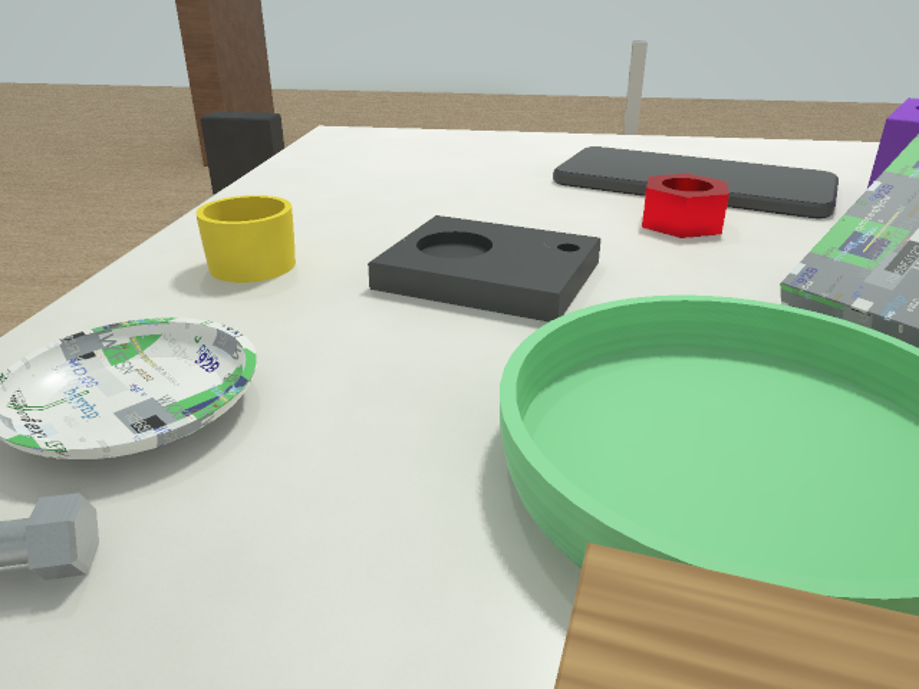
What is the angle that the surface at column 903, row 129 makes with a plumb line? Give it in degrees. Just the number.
0
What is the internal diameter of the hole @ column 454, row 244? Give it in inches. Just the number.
1.3
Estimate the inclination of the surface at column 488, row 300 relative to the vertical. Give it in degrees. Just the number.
0
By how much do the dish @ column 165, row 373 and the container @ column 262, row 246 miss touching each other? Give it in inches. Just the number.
2.2
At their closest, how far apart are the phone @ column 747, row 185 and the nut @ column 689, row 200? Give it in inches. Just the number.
0.6
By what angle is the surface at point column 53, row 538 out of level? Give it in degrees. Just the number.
60
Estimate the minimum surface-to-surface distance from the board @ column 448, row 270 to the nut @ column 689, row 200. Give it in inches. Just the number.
2.1
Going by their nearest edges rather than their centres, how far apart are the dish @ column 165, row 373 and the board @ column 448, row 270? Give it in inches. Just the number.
2.7
